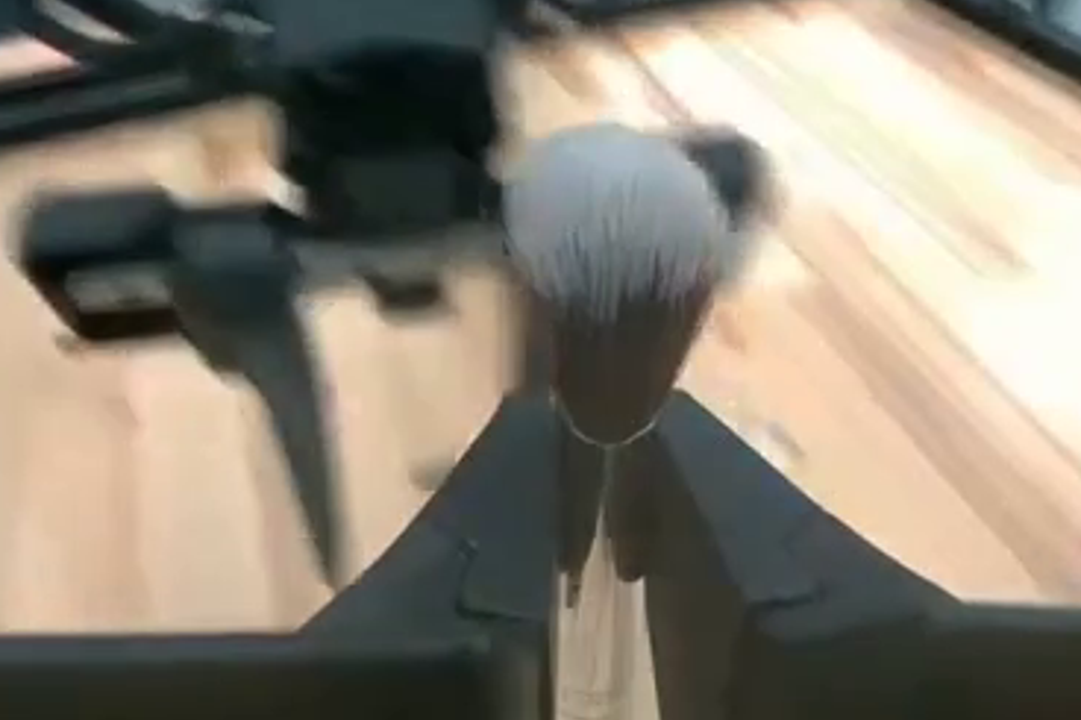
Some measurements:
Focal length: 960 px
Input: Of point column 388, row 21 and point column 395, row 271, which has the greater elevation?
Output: Point column 388, row 21.
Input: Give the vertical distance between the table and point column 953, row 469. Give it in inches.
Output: Approx. 0.0 inches.
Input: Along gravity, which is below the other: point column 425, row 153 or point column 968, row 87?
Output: Point column 968, row 87.
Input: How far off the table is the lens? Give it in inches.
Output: Approx. 11.7 inches.
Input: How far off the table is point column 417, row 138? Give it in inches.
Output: Approx. 7.0 inches.
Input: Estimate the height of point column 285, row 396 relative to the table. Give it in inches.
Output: Approx. 5.7 inches.
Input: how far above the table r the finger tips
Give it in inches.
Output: Approx. 8.4 inches.
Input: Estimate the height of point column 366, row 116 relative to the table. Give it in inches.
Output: Approx. 7.3 inches.
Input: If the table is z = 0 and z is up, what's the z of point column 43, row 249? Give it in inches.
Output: Approx. 6.7 inches.
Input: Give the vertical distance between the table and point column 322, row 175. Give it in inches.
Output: Approx. 6.7 inches.
